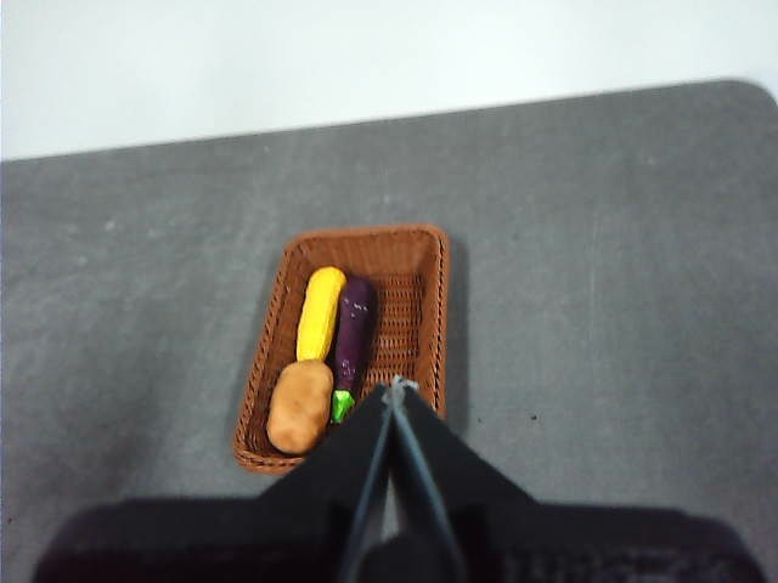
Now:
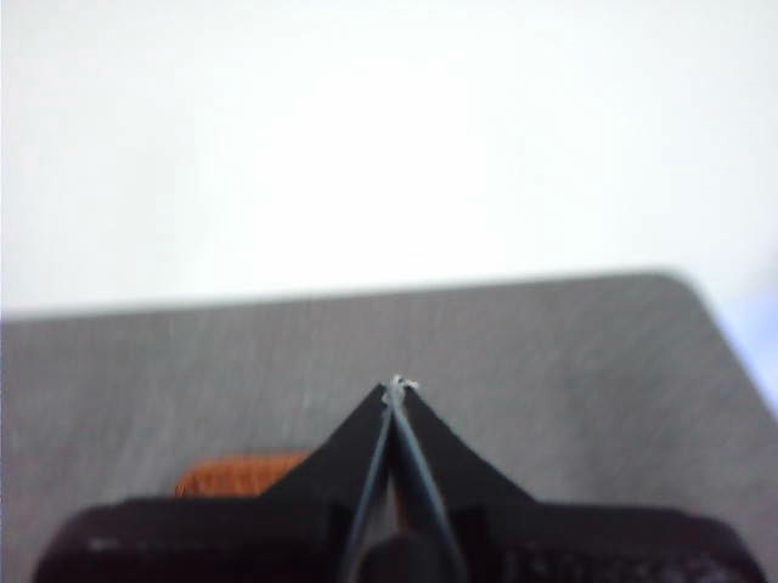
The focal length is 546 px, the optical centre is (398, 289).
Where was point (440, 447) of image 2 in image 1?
on the gripper
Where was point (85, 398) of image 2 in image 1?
[203, 202]
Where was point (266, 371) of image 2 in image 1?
[350, 178]
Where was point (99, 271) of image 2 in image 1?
[201, 96]
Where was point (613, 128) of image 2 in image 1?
out of view
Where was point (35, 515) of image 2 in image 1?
[175, 283]
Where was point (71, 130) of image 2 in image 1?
out of view
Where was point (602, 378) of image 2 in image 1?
[662, 174]
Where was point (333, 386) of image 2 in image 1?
[409, 189]
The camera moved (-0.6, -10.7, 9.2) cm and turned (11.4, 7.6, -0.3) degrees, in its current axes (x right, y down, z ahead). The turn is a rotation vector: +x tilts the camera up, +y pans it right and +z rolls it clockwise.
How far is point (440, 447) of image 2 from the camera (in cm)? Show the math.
In image 1: it moves with the camera, so can't triangulate
Estimated depth ≈ 9.6 cm
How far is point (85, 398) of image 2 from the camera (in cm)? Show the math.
In image 1: (203, 202)
Lens distortion: small
Corrected for the turn = (203, 202) rotated by (-11.4, -7.6, 0.3) degrees = (120, 308)
Parallax in y = 308 - 398 = -90 px
Pixels from centre = 308 - 289 = 19 px
Depth = (focal length * move down - pixels from centre * move ahead) / parallax = (546 * (-10.7) - 19 * 9.2) / (-90) = (-5842.2 - 174.8) / (-90) = -6017 / (-90) = 66.9 cm
